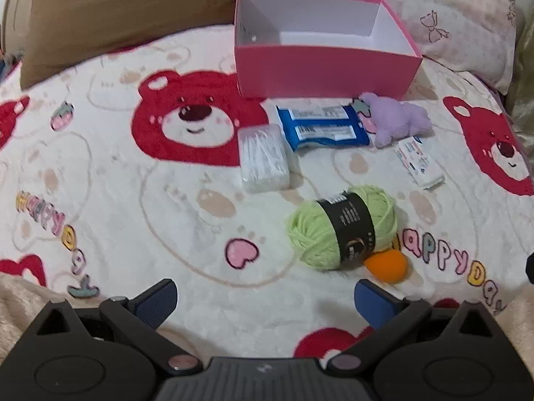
Input: How far does the open pink box at (329, 73) sit from the orange sponge at (388, 266) in cm? Tell me briefly.
Output: Straight line: 28.4 centimetres.
Input: How far is the green yarn ball at (342, 227) away from the small white carton at (418, 162) in cm? Tell me briefly.
Output: Just about 19.2 centimetres.
Input: need width of the white cotton swab pack at (264, 159)
(Unit: cm) Tell me briefly.
Output: Roughly 5.9 centimetres.
Input: How far into the scene is the purple plush at (397, 119), counting from the camera in cm? Answer in a sentence.
Output: It's about 36.0 centimetres away.
Input: Guess how far the blue wrapped pack at (321, 127) is from the lens. (Unit: cm) Tell me briefly.
Output: Depth: 36.8 centimetres.
Input: Who is nearer to the camera, the open pink box at (329, 73) or the orange sponge at (388, 266)? Answer in a sentence.
Output: The closer one is the orange sponge.
